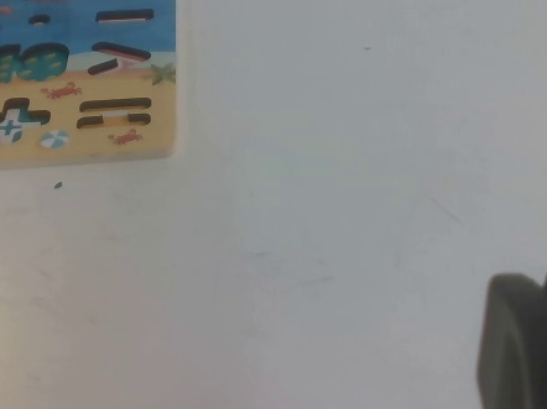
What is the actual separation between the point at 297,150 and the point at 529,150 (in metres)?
0.107

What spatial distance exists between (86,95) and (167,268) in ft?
0.420

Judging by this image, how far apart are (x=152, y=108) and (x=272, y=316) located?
0.478 feet

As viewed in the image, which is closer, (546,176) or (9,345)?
(9,345)

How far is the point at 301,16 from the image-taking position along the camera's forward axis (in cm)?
44.9

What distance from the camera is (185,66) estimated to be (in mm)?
414

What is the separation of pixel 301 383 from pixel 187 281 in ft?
0.220

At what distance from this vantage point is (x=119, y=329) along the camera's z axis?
0.286 metres

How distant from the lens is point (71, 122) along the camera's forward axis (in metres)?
0.374

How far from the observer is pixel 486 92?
0.386 m

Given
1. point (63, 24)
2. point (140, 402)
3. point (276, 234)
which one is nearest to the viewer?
point (140, 402)

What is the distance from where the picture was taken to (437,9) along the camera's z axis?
1.464 ft

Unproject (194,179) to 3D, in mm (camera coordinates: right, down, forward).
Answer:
(-37, -12, 347)

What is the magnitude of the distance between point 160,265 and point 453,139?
15.3 cm

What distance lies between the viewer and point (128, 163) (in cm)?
35.7

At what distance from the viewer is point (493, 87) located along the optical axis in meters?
0.389

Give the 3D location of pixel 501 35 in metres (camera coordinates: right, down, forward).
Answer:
(0.128, -0.095, 0.424)

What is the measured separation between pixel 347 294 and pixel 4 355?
0.432ft

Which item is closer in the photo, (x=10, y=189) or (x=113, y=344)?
(x=113, y=344)

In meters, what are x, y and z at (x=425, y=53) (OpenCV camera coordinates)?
(0.083, -0.083, 0.414)

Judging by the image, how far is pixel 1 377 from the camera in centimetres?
27.3

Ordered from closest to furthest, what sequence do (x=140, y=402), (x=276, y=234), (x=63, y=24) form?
(x=140, y=402), (x=276, y=234), (x=63, y=24)

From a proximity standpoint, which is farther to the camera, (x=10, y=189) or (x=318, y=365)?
(x=10, y=189)
